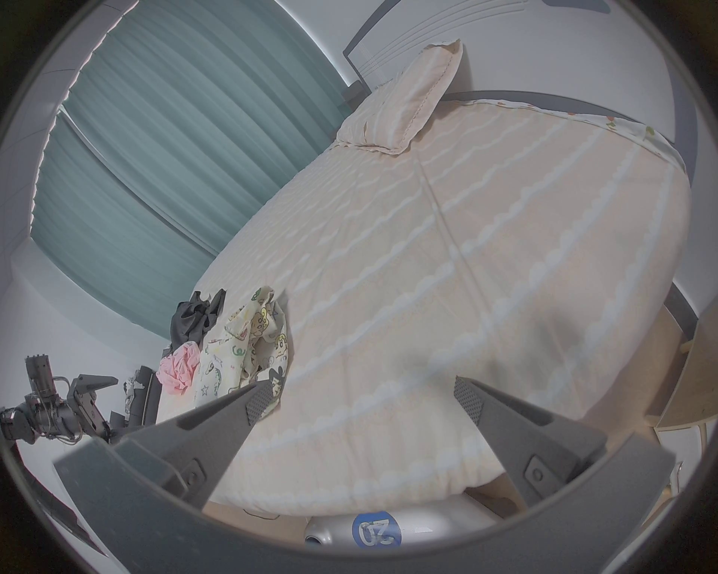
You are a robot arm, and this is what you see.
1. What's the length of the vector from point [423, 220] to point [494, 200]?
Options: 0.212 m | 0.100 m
0.100 m
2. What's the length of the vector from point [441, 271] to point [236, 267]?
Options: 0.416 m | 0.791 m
0.791 m
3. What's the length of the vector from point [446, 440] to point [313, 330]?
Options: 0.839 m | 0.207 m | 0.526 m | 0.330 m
0.207 m
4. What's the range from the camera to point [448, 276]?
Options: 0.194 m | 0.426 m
0.194 m
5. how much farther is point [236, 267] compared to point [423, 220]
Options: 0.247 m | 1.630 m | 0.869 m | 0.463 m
0.463 m
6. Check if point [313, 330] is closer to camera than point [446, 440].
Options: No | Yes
No
